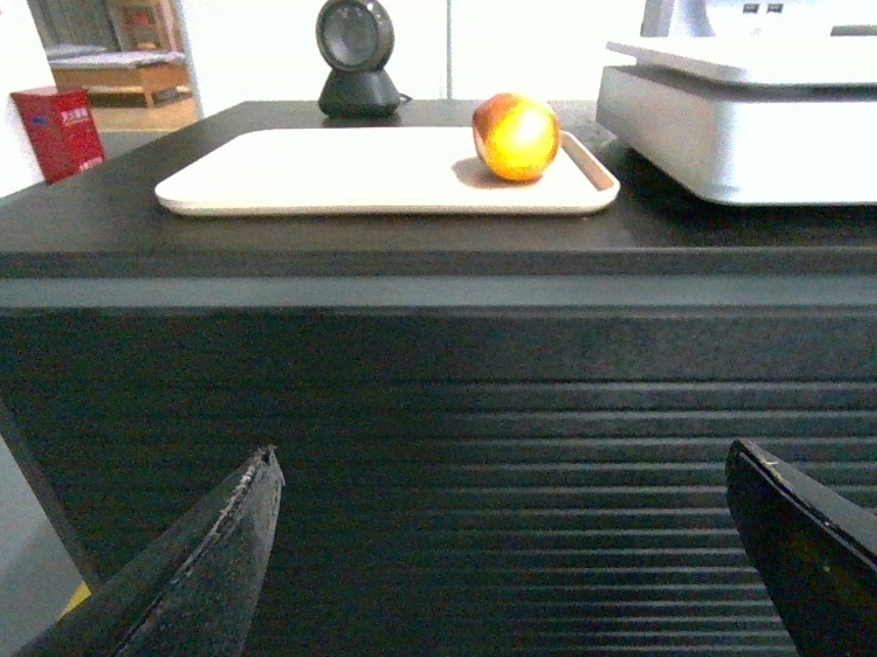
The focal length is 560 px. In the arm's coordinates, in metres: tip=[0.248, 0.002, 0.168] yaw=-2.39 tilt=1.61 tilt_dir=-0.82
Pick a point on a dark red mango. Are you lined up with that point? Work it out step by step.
Dark red mango: at (514, 136)
Going straight down, the gripper lands at: (489, 631)
Offset right in the image ≈ 0.038 m
Offset up in the image ≈ 0.326 m
Image right, in the arm's axes = (cos(yaw), sin(yaw)) = (cos(-2.39), sin(-2.39)) = (-0.731, -0.683)
Image up, in the arm's axes = (-sin(yaw), cos(yaw)) = (0.683, -0.731)
Move = offset right × image right + offset up × image up = 0.038 × (-0.731, -0.683) + 0.326 × (0.683, -0.731) = (0.195, -0.264) m
New position = tip + move = (0.248, 0.002) + (0.195, -0.264) = (0.443, -0.262) m
Distance to move = √(0.195² + (-0.264)²) = 0.328 m
Lined up (within 0.02 m)? 0.328 ≥ 0.02, so no
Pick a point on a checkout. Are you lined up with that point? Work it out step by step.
Checkout: at (439, 397)
Going straight down, the gripper lands at: (489, 631)
Offset right in the image ≈ -0.013 m
Offset up in the image ≈ 0.208 m
Image right, in the arm's axes = (cos(yaw), sin(yaw)) = (cos(-2.39), sin(-2.39)) = (-0.731, -0.683)
Image up, in the arm's axes = (-sin(yaw), cos(yaw)) = (0.683, -0.731)
Move = offset right × image right + offset up × image up = -0.013 × (-0.731, -0.683) + 0.208 × (0.683, -0.731) = (0.152, -0.143) m
New position = tip + move = (0.248, 0.002) + (0.152, -0.143) = (0.400, -0.141) m
Distance to move = √(0.152² + (-0.143)²) = 0.209 m
Lined up (within 0.02 m)? 0.209 ≥ 0.02, so no
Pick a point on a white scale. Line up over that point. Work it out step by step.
White scale: at (740, 125)
Going straight down, the gripper lands at: (489, 631)
Offset right in the image ≈ 0.148 m
Offset up in the image ≈ 0.237 m
Image right, in the arm's axes = (cos(yaw), sin(yaw)) = (cos(-2.39), sin(-2.39)) = (-0.731, -0.683)
Image up, in the arm's axes = (-sin(yaw), cos(yaw)) = (0.683, -0.731)
Move = offset right × image right + offset up × image up = 0.148 × (-0.731, -0.683) + 0.237 × (0.683, -0.731) = (0.054, -0.274) m
New position = tip + move = (0.248, 0.002) + (0.054, -0.274) = (0.302, -0.272) m
Distance to move = √(0.054² + (-0.274)²) = 0.279 m
Lined up to begin with (within 0.02 m)? 0.279 ≥ 0.02, so no
